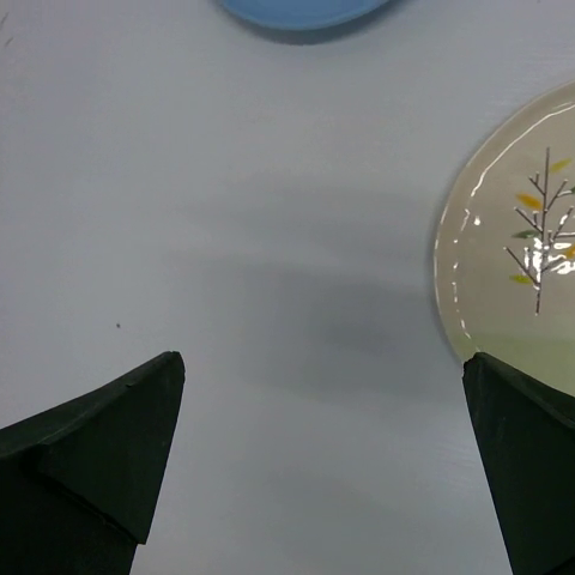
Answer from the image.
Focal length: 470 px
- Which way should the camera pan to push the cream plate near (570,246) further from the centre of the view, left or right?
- Left.
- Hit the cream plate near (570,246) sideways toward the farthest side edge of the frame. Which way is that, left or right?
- Left.
